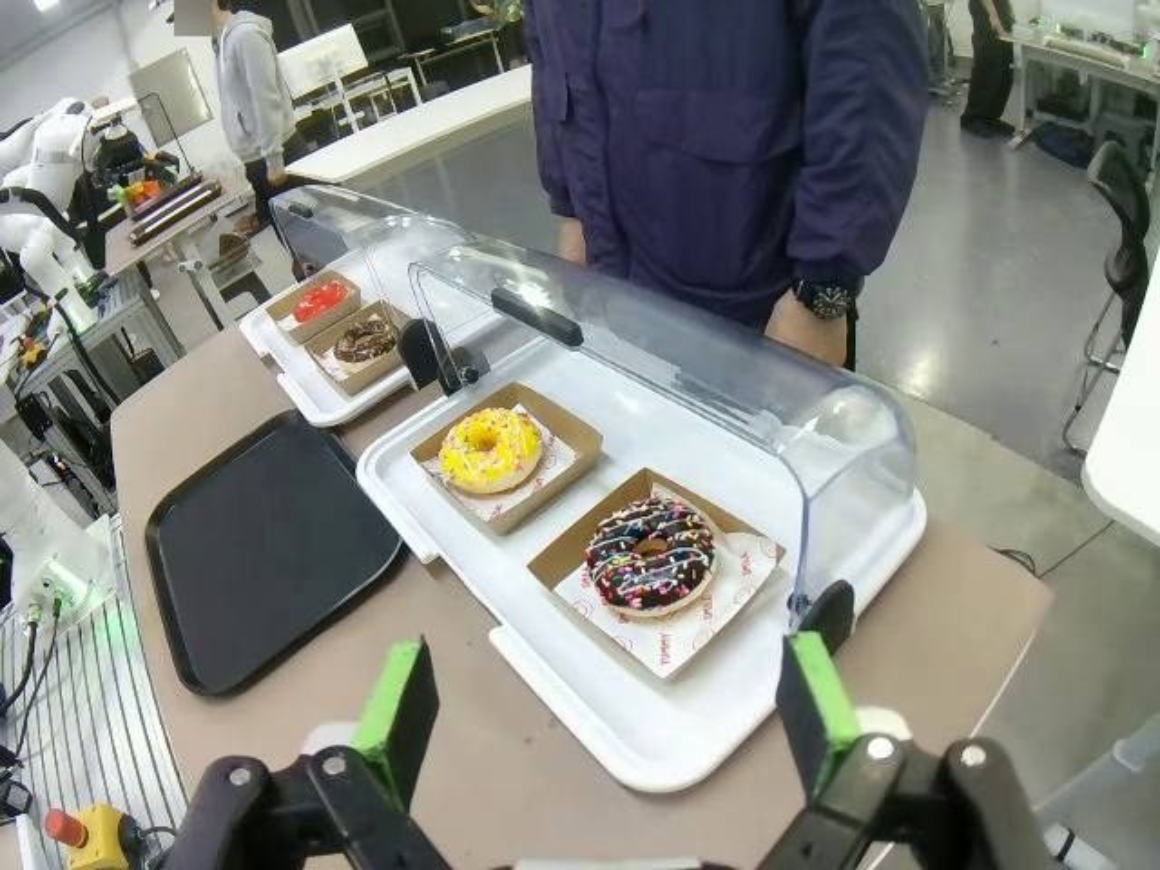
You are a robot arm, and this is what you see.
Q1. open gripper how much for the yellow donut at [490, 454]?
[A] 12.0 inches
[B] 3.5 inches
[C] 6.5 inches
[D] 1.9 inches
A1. [B] 3.5 inches

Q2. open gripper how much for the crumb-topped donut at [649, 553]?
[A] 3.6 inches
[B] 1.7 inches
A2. [A] 3.6 inches

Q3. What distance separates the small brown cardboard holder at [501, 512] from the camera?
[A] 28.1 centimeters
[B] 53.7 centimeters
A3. [B] 53.7 centimeters

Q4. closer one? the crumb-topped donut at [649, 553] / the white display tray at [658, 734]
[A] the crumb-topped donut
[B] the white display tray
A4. [B] the white display tray

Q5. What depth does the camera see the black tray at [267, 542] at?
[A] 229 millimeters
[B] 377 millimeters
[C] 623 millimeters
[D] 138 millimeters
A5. [C] 623 millimeters

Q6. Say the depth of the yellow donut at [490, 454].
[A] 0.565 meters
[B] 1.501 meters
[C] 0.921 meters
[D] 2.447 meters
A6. [A] 0.565 meters

